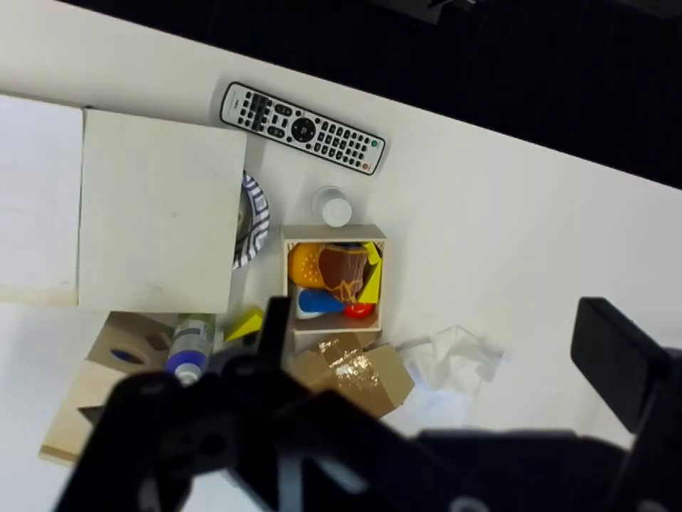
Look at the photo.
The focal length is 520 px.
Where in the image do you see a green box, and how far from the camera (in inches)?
I can't tell, because I don't see any green box.
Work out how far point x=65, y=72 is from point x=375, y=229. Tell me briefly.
About 16.0 inches.
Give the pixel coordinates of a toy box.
x=97, y=380
